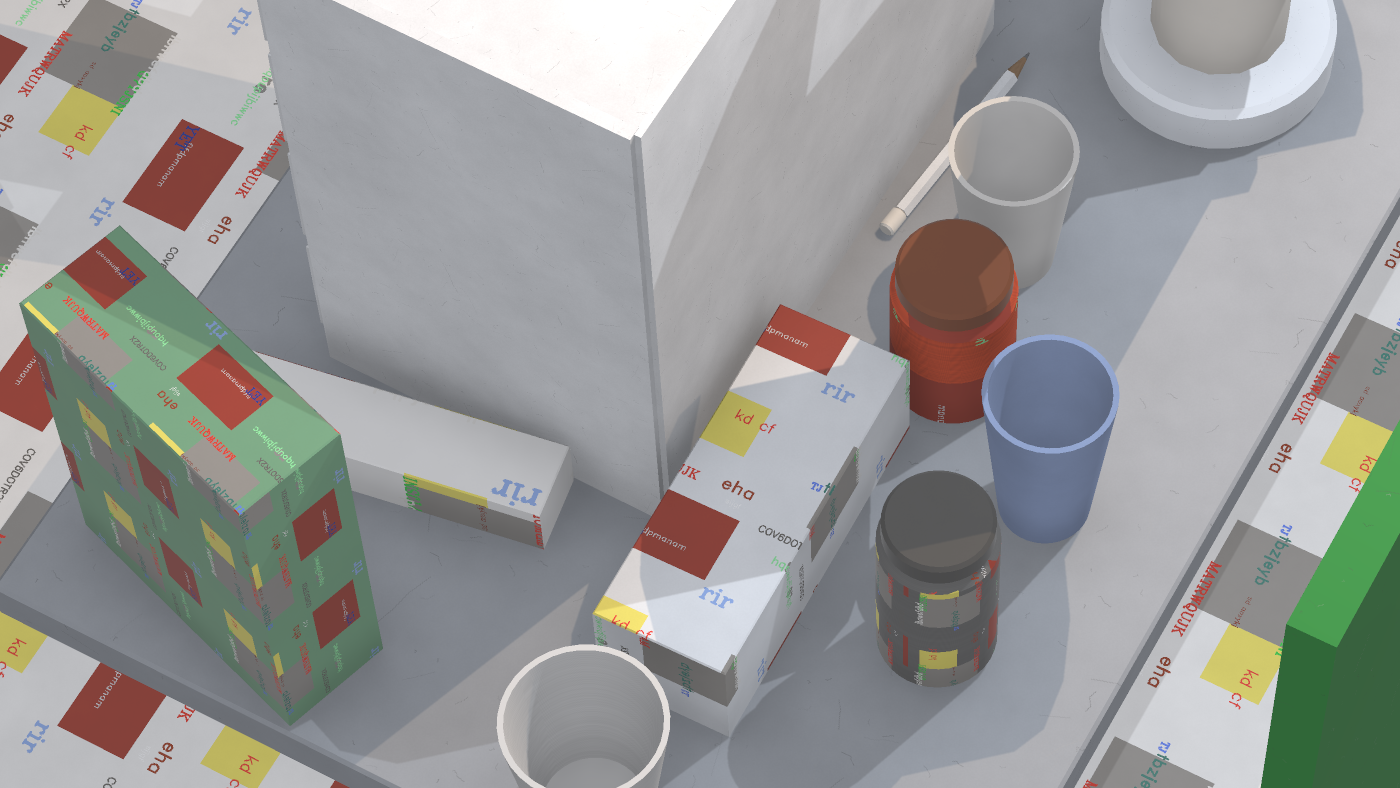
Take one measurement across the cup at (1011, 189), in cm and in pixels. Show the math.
Real size ~ 6.0 cm
Edge pixels: (952, 174), (1067, 204)
Size in pixels = sqrt((1067 - 952)**2 + (204 - 174)**2) = 119 px
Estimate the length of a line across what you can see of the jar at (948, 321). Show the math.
Real size ~ 6.2 cm
Edge pixels: (890, 321), (1016, 321)
Size in pixels = 1016 - 890 = 126 px
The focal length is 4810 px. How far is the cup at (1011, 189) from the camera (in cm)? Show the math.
Distance = focal length * real size / size in pixels = 4810 * 6.0 / 119 = 242.5 cm
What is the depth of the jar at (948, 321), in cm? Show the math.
Distance = focal length * real size / size in pixels = 4810 * 6.2 / 126 = 236.7 cm
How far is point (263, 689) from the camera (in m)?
2.37
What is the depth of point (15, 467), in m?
3.30
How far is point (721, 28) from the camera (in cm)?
216.1
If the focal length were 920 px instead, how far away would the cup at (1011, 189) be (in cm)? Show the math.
Distance = focal length * real size / size in pixels = 920 * 6.0 / 119 = 46.4 cm
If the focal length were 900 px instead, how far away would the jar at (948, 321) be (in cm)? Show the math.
Distance = focal length * real size / size in pixels = 900 * 6.2 / 126 = 44.3 cm
